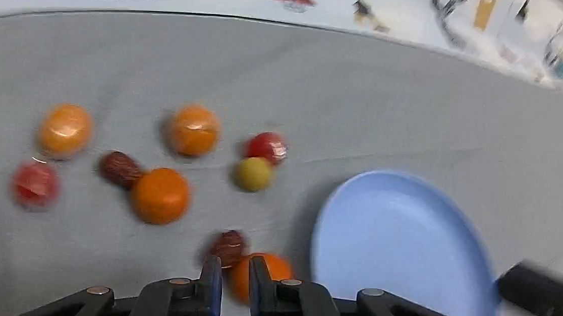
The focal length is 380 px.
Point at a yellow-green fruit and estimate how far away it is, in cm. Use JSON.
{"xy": [255, 172], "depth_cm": 28.8}
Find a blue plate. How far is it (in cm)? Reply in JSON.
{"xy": [387, 231], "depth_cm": 30.6}
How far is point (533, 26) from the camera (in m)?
0.72
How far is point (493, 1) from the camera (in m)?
0.64
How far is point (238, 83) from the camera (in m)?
0.36
